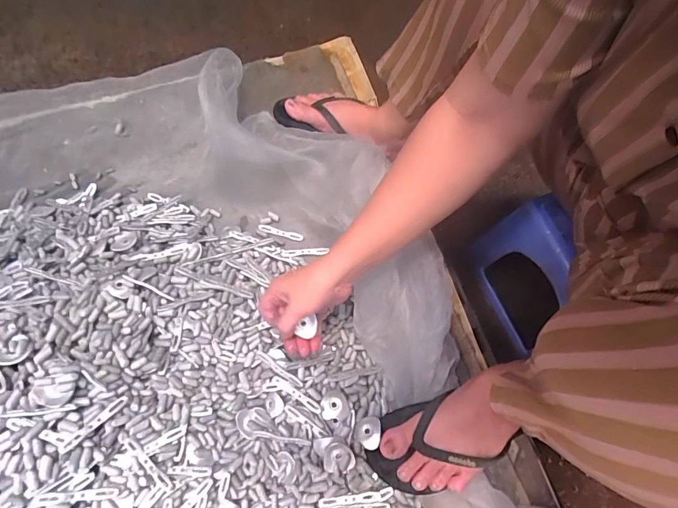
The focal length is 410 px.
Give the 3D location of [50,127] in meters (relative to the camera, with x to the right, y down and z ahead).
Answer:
(-0.461, -0.203, 0.662)

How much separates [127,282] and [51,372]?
0.126 m

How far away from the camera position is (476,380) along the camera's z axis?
0.489 metres

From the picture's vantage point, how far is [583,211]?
45.3 cm

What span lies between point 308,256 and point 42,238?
35.5cm

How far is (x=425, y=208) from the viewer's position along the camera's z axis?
397 millimetres

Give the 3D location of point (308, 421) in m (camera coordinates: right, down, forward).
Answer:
(-0.036, 0.199, 0.492)

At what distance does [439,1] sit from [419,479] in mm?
511

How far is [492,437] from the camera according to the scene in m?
0.469

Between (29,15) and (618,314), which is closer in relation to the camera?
(618,314)

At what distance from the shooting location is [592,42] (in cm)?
26.4

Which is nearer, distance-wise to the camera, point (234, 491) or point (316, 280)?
point (316, 280)

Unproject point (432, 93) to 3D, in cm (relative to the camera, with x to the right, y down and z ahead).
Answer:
(11.2, -19.3, 49.9)

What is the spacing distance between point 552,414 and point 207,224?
498mm

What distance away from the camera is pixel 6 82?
88.4cm

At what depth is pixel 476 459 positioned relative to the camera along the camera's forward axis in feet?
1.512

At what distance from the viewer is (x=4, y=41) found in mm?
945

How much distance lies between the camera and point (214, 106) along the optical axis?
1.915 ft

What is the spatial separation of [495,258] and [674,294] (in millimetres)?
478

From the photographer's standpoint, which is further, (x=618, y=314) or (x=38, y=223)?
(x=38, y=223)

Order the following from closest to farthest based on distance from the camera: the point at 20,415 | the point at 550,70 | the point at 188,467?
the point at 550,70, the point at 20,415, the point at 188,467

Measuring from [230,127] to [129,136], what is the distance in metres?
0.199

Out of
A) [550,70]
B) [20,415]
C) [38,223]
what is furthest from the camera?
[38,223]
